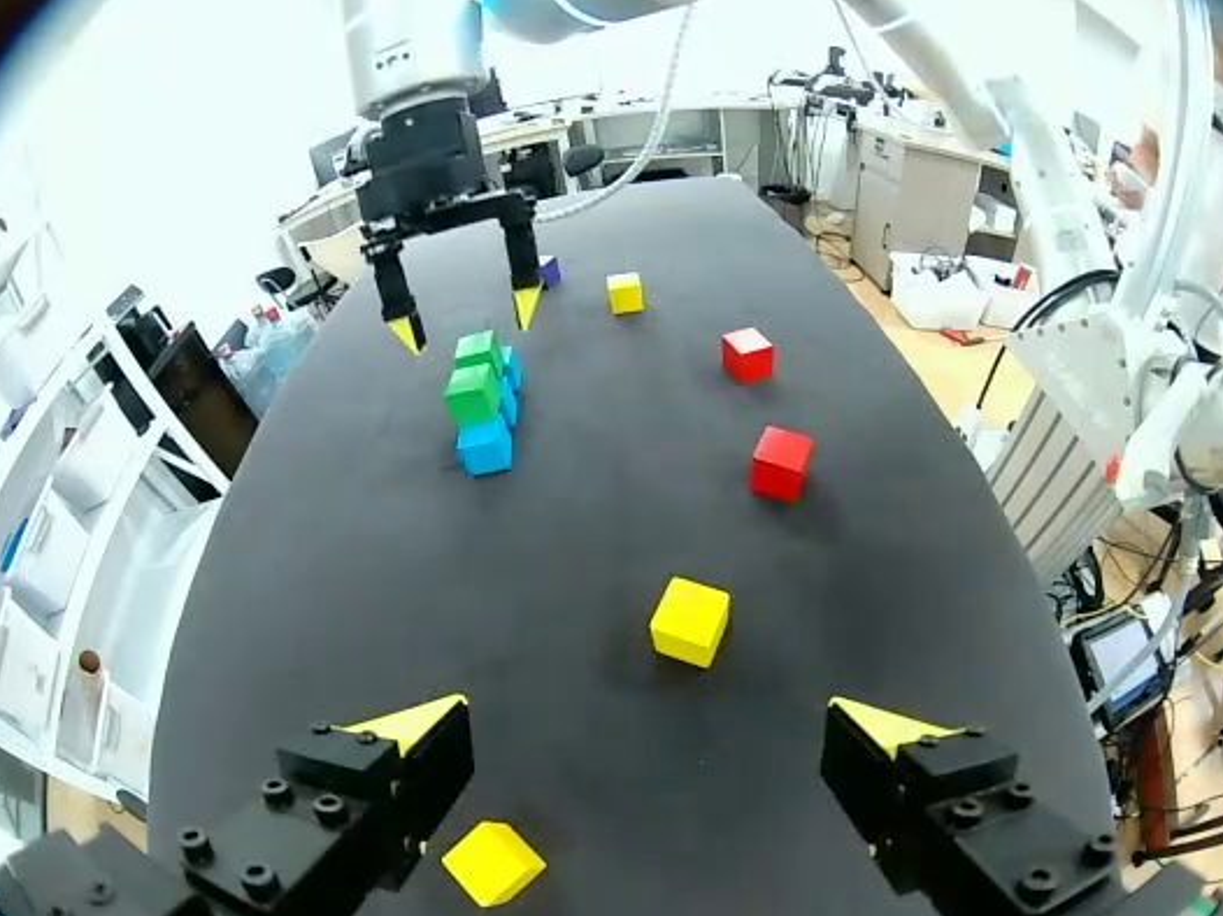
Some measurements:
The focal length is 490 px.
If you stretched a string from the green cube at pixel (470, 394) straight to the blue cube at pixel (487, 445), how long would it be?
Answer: approximately 37 mm
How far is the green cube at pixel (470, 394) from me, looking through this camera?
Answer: approximately 305 mm
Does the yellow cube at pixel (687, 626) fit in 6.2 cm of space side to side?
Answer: yep
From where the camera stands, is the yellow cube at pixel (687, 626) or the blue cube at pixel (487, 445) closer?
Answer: the yellow cube
